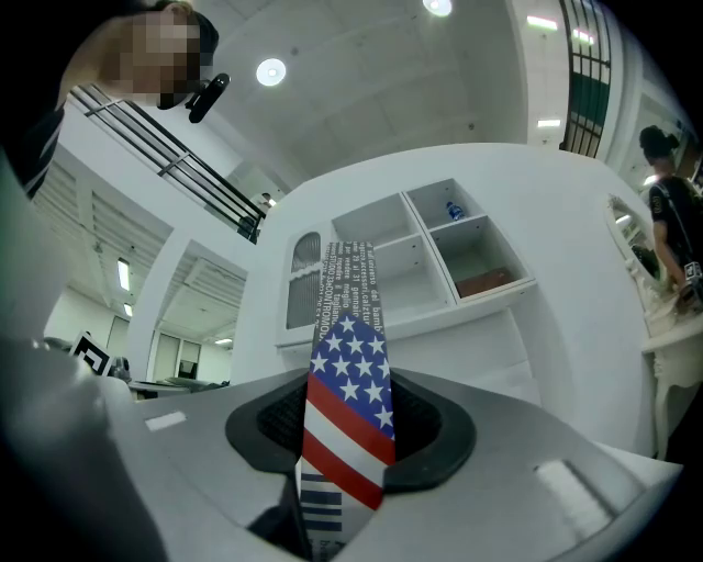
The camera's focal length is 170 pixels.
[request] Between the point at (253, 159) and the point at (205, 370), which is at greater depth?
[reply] the point at (205, 370)
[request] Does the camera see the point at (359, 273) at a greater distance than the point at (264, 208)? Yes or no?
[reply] no
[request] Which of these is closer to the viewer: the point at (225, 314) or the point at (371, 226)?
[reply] the point at (371, 226)
